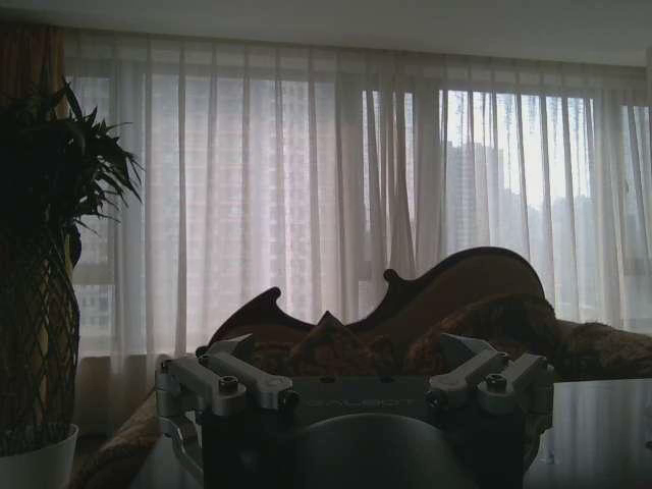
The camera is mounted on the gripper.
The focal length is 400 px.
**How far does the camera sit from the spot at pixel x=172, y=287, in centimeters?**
About 230cm

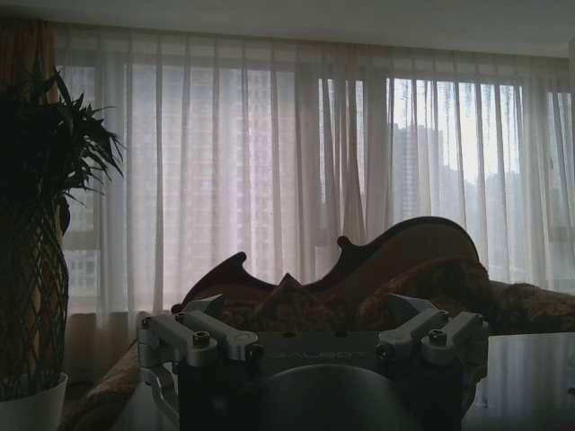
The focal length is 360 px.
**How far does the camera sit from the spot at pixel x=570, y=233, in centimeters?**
About 276cm

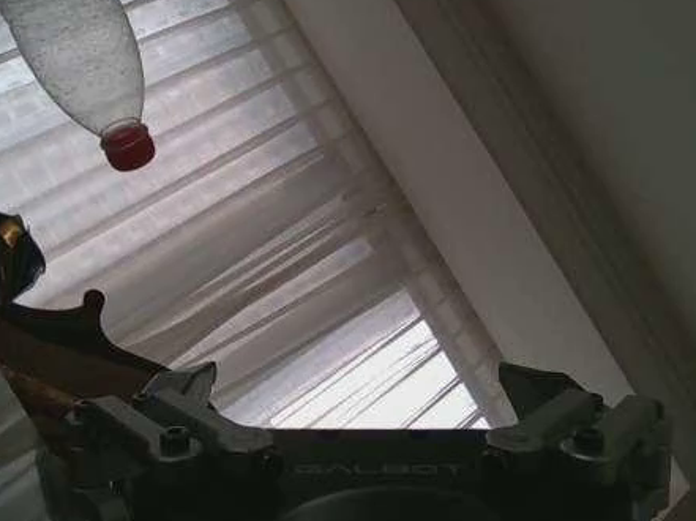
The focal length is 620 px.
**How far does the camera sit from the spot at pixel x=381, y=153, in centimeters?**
About 276cm

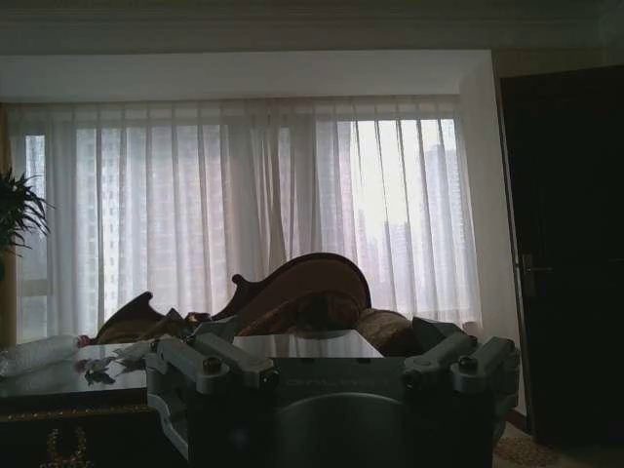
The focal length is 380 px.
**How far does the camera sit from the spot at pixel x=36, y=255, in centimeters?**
About 280cm

